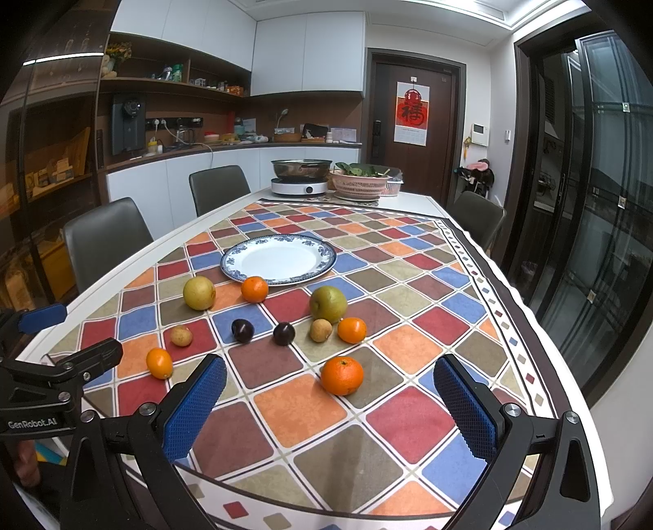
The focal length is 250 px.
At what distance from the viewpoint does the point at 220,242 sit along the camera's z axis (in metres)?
0.551

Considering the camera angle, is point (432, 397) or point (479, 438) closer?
point (479, 438)

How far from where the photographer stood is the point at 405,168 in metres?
2.306

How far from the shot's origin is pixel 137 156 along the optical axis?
42.03 inches

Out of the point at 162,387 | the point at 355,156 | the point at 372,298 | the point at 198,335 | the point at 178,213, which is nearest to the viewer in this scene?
the point at 162,387

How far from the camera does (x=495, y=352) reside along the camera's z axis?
0.911 feet

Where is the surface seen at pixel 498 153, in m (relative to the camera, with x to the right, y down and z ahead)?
(1.481, -1.123, 1.646)

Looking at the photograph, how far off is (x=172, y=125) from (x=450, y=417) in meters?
2.076

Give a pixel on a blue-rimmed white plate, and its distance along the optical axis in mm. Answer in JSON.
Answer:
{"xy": [327, 255], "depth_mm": 477}

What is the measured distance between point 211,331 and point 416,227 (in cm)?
63.9

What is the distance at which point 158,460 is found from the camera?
0.041 meters

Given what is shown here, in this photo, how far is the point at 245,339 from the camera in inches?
10.87

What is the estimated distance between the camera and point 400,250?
55.2cm

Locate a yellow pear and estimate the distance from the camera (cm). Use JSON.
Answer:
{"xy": [199, 292], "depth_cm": 31.1}

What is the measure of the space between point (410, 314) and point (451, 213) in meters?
0.785

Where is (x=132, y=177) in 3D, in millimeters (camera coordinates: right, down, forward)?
(-905, -477, 816)

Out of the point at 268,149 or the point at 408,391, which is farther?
the point at 268,149

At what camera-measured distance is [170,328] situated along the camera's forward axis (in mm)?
291

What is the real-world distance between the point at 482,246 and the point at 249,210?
30.33 inches

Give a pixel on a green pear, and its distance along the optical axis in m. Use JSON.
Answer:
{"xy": [327, 303], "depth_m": 0.302}
